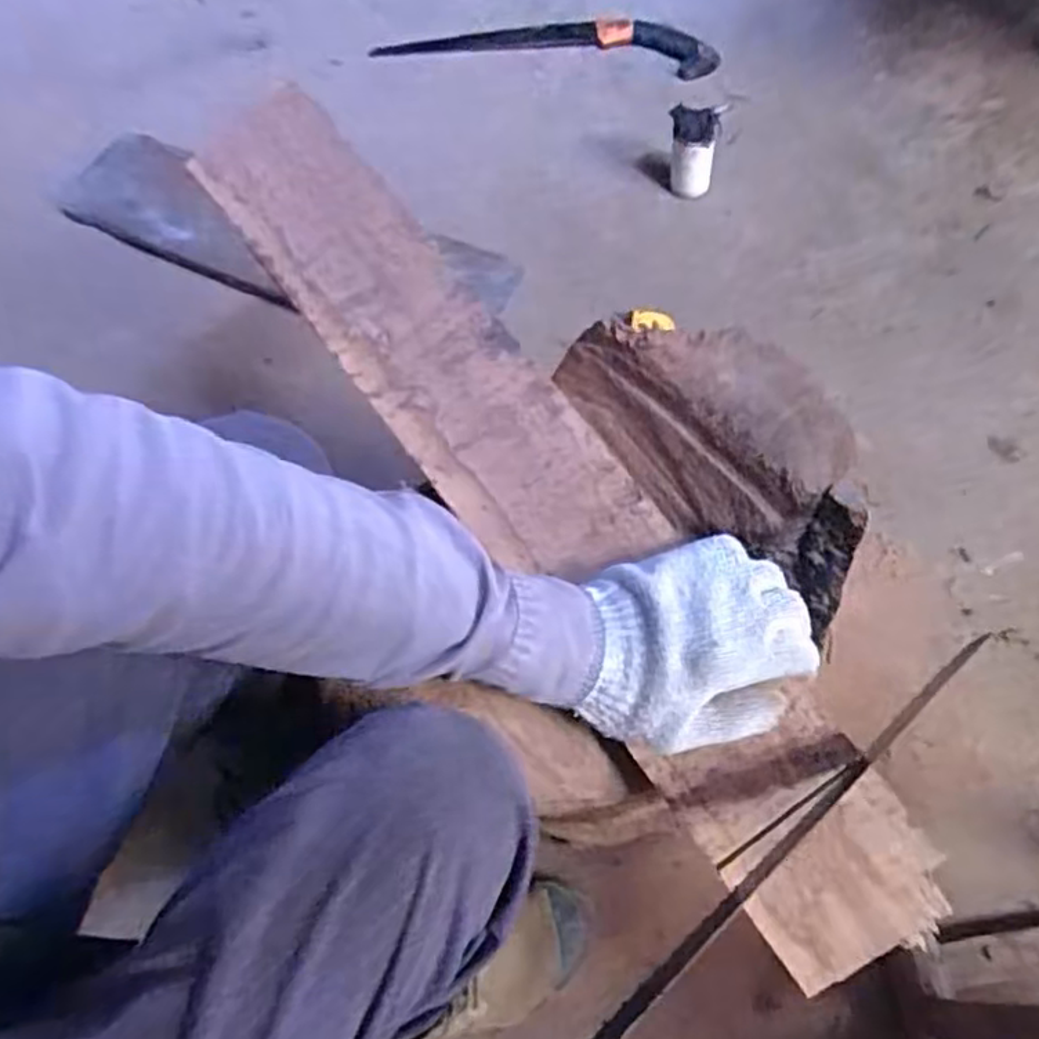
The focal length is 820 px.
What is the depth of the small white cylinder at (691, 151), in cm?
108.4
